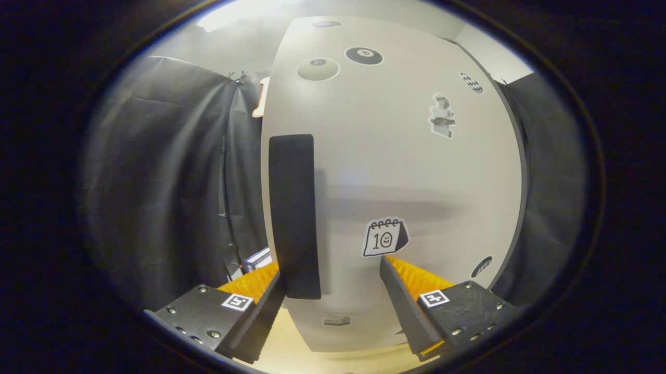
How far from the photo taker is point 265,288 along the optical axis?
0.09 metres

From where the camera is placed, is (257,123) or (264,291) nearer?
(264,291)

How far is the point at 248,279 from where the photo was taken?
3.74 inches

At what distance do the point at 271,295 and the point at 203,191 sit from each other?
33.46 inches

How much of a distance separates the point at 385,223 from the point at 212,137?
0.94 meters

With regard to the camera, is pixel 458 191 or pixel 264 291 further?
pixel 458 191

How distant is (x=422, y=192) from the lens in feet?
0.43

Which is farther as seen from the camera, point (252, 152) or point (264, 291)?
point (252, 152)

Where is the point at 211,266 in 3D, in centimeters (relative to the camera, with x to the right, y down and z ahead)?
(-67.9, 45.1, 65.5)

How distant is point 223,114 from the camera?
698 mm

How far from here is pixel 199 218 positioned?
63.5cm

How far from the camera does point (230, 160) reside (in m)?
0.75

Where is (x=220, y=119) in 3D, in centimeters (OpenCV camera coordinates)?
(-63.6, -46.7, 69.0)

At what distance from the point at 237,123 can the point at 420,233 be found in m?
0.99

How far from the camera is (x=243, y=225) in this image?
77.0 centimetres

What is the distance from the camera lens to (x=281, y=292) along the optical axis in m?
0.10

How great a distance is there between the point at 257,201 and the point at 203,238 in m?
0.39

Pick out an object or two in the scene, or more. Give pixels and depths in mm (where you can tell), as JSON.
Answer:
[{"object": "small box", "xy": [257, 257], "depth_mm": 519}, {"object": "white cabinet door", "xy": [406, 171]}, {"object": "tall black handle", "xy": [294, 215]}, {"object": "worktop", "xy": [291, 358]}]
